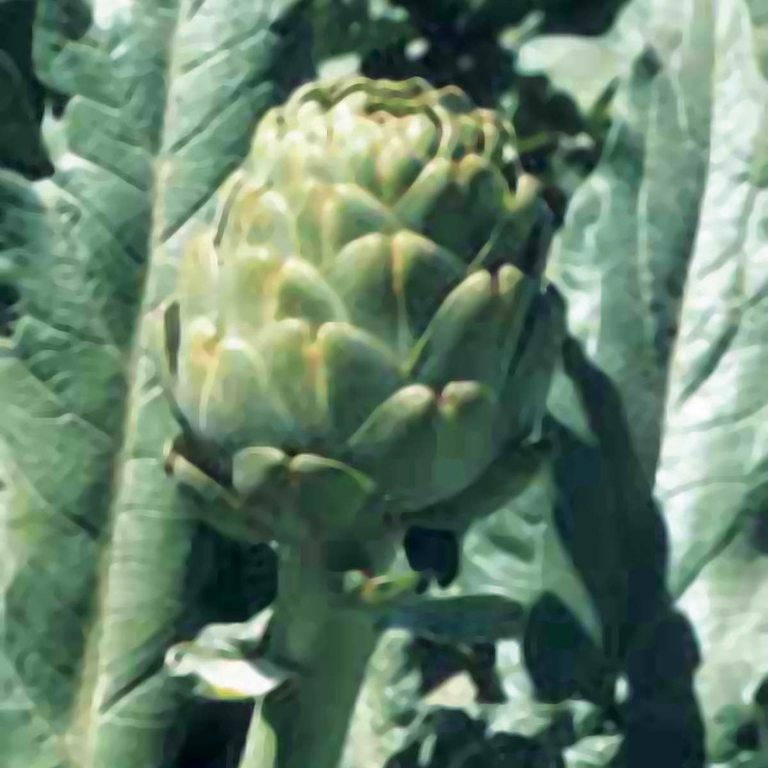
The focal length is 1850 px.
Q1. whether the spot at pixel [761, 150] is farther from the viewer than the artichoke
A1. Yes.

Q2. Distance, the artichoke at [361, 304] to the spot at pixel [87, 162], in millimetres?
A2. 152 mm.

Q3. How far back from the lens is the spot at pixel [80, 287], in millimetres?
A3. 544 mm.

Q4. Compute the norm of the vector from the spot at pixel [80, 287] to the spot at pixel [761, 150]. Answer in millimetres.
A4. 206 mm.

